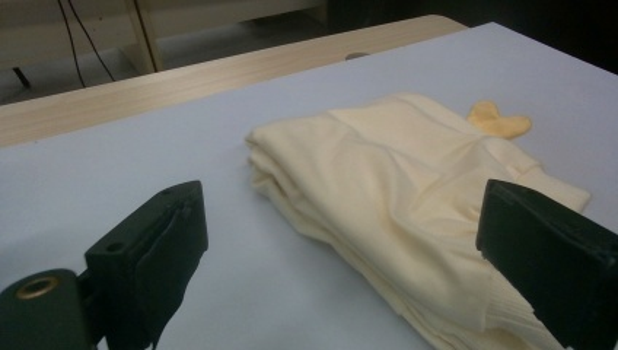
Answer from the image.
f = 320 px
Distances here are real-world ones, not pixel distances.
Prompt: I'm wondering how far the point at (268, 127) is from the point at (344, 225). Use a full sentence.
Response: A straight line from the point at (344, 225) to the point at (268, 127) would be 8.4 cm long.

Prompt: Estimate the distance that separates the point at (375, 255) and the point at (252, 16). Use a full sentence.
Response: As the crow flies, the point at (375, 255) to the point at (252, 16) is 150.6 cm.

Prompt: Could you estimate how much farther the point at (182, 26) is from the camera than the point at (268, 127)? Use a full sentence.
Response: The extra depth of the point at (182, 26) over the point at (268, 127) is 106.9 cm.

